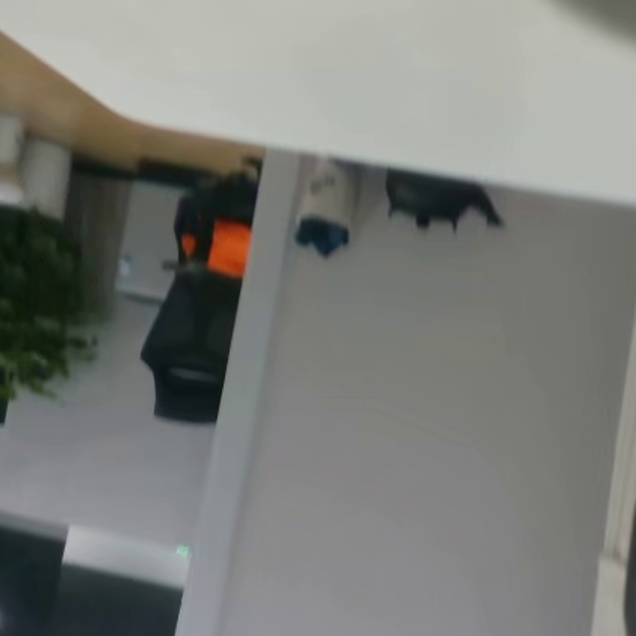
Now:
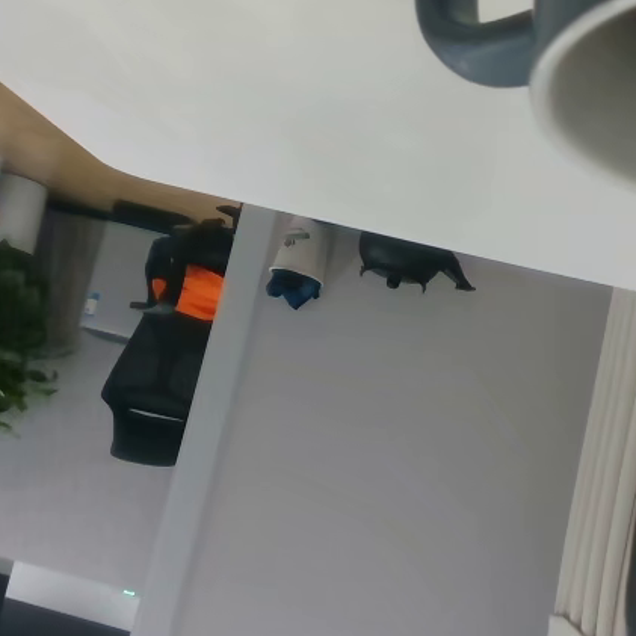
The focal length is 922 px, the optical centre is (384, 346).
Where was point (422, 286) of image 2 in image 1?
[452, 223]
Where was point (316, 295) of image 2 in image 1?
[345, 241]
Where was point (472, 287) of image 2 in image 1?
[503, 222]
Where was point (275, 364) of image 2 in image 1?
[308, 314]
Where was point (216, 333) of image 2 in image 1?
[247, 288]
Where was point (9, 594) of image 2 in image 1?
[66, 559]
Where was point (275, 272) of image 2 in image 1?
[303, 220]
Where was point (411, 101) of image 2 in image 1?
[432, 11]
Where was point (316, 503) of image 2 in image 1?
[358, 452]
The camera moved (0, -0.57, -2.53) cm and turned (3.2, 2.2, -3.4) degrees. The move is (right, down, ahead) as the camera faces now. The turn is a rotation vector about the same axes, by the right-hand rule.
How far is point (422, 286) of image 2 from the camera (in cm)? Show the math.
Same point in image 1: (452, 223)
Lens distortion: small
Without the rotation = (452, 223) rotated by (-3.2, -2.2, 3.4) degrees = (422, 278)
Disparity in y = 278 - 286 = -8 px, too small to triangulate
Estimated depth: about 132.4 cm
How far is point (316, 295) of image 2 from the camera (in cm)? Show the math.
Same point in image 1: (345, 241)
Lens distortion: small
Without the rotation = (345, 241) rotated by (-3.2, -2.2, 3.4) degrees = (315, 290)
Disparity in y = 290 - 295 = -5 px, too small to triangulate
Estimated depth: about 133.5 cm
